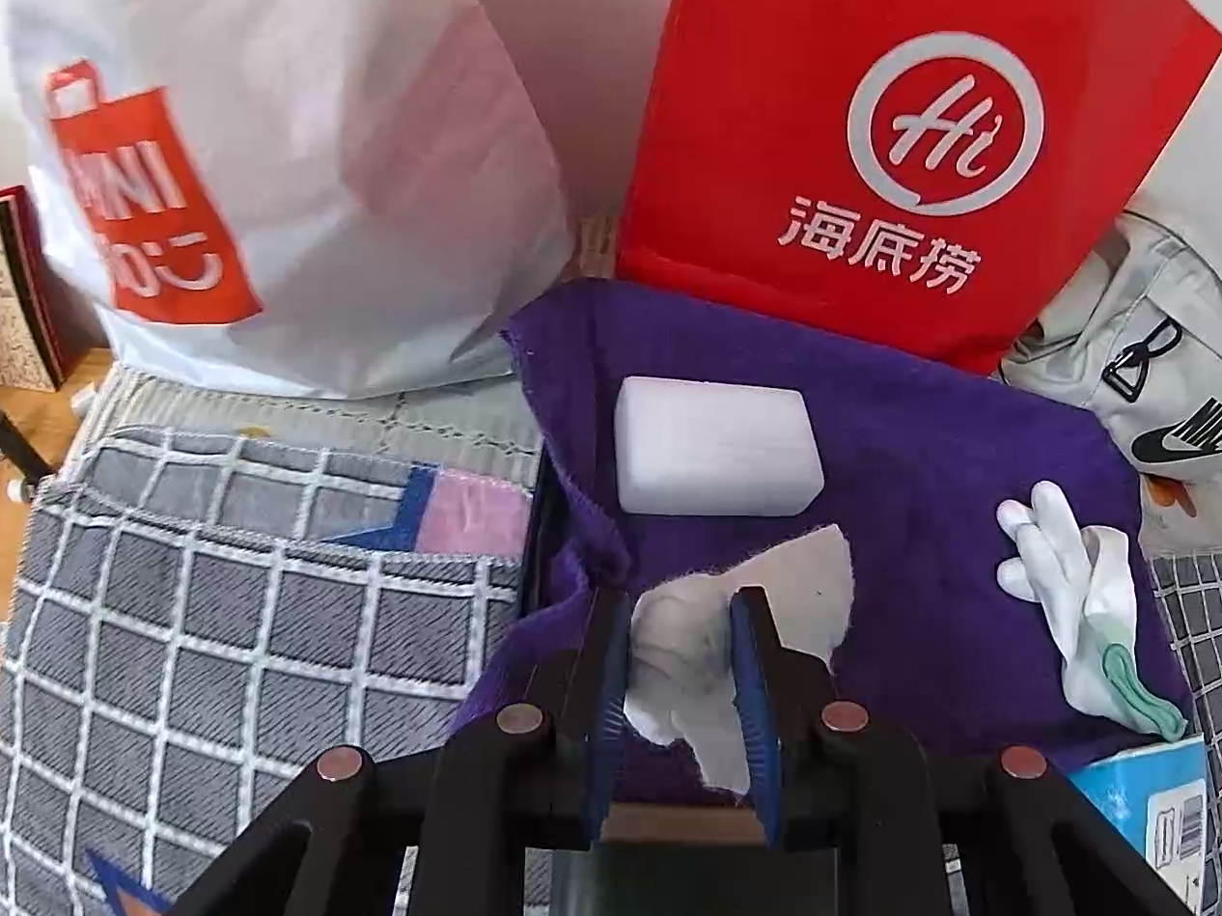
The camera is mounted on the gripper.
From the camera's view, to reach the crumpled white cloth at (x=785, y=586), which way must the white plastic shopping bag at (x=254, y=123) travel horizontally?
Right
Toward the red paper bag at (x=891, y=123): must the white plastic shopping bag at (x=254, y=123) shift left or right in the frame?
Right
With the white plastic shopping bag at (x=254, y=123) as the goal, is the required motion of the white sponge block at (x=717, y=446) to the left or to the right in the image?
Left
